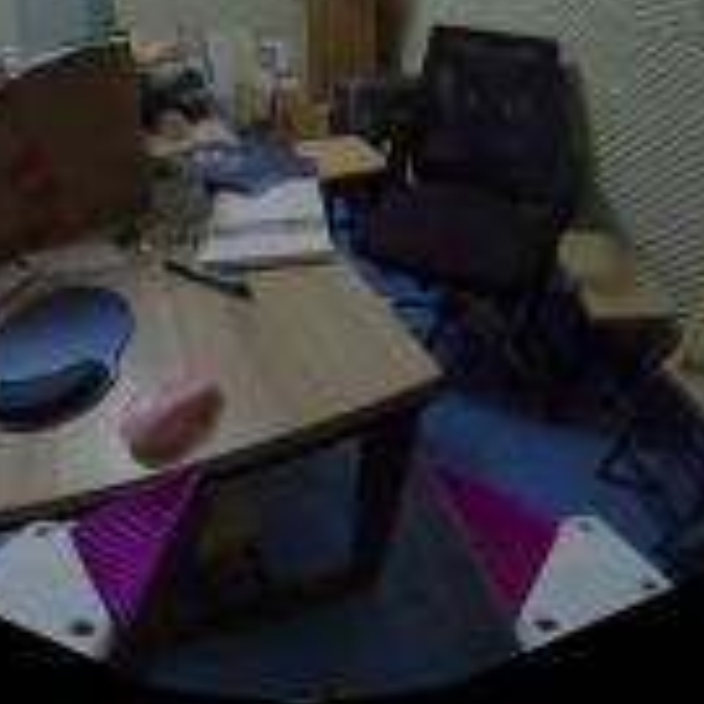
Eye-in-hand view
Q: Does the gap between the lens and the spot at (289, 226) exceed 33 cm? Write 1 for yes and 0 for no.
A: 1
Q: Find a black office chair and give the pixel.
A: (482, 148)
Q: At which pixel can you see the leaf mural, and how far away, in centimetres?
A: This photo doesn't show any leaf mural.
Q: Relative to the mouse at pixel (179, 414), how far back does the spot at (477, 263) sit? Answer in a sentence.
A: Behind the mouse at pixel (179, 414), at a greater camera distance, sits the spot at (477, 263), by 66.5 cm.
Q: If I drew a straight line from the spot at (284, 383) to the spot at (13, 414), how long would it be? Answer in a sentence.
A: The distance separating the spot at (284, 383) and the spot at (13, 414) is roughly 29.7 cm.
